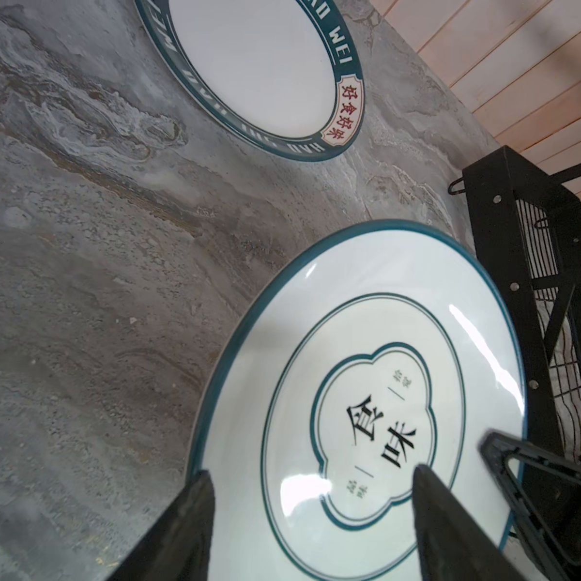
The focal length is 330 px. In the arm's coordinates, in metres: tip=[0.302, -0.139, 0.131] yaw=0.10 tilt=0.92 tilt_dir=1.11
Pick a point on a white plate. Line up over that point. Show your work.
White plate: at (366, 380)
Going straight down, the gripper lands at: (251, 467)
Error right in the picture ≈ 0.058 m
Error up in the picture ≈ 0.031 m
Picture right, in the arm's axes = (cos(yaw), sin(yaw)) = (cos(0.10), sin(0.10)) = (0.995, 0.100)
Picture up, in the arm's axes = (-sin(yaw), cos(yaw)) = (-0.100, 0.995)
Move = error right × picture right + error up × picture up = 0.058 × (0.995, 0.100) + 0.031 × (-0.100, 0.995) = (0.055, 0.037) m
Goal = tip + move = (0.302, -0.139) + (0.055, 0.037) = (0.357, -0.102) m
Length of the move = √(0.055² + 0.037²) = 0.066 m
Lined up before moving (within 0.02 m)? 0.066 ≥ 0.02, so no
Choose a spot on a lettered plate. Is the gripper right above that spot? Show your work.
Lettered plate: at (262, 59)
Going straight down, the gripper lands at: (251, 467)
Error right in the picture ≈ 0.030 m
Error up in the picture ≈ 0.279 m
Picture right, in the arm's axes = (cos(yaw), sin(yaw)) = (cos(0.10), sin(0.10)) = (0.995, 0.100)
Picture up, in the arm's axes = (-sin(yaw), cos(yaw)) = (-0.100, 0.995)
Move = error right × picture right + error up × picture up = 0.030 × (0.995, 0.100) + 0.279 × (-0.100, 0.995) = (0.002, 0.281) m
Goal = tip + move = (0.302, -0.139) + (0.002, 0.281) = (0.304, 0.142) m
Length of the move = √(0.002² + 0.281²) = 0.281 m
Lined up (within 0.02 m)? 0.281 ≥ 0.02, so no
